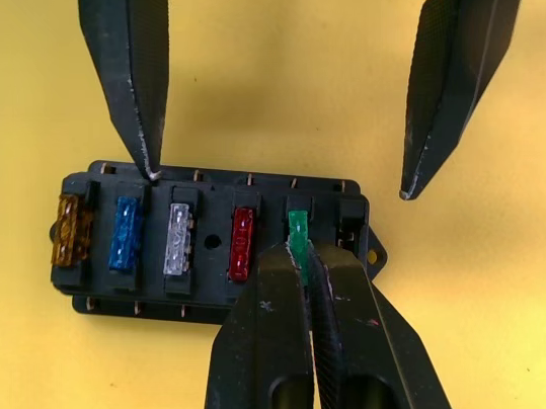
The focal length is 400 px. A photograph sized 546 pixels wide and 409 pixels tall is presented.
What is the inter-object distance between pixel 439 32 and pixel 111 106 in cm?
8.0

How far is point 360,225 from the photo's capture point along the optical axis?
4.81 inches

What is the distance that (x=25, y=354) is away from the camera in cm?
12.8

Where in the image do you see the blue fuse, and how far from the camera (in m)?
[127,246], 0.110 m

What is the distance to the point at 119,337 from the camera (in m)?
0.130

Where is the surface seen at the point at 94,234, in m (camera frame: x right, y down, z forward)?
(-0.053, 0.009, 0.117)

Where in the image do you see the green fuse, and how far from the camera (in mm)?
[296,231], 108 mm

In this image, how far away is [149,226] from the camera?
118 mm

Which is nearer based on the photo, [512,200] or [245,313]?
[245,313]

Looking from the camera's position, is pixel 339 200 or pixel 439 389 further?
pixel 339 200

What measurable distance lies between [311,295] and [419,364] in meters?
0.025

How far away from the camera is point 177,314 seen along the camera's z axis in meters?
0.126

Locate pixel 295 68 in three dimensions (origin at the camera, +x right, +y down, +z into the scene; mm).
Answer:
(8, -50, 149)

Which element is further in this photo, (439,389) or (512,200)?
(512,200)

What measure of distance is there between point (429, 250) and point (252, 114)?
0.079 meters

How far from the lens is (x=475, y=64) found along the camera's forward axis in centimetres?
9.3

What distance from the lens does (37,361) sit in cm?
12.8

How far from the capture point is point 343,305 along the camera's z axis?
6.7cm

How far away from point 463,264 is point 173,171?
0.105m
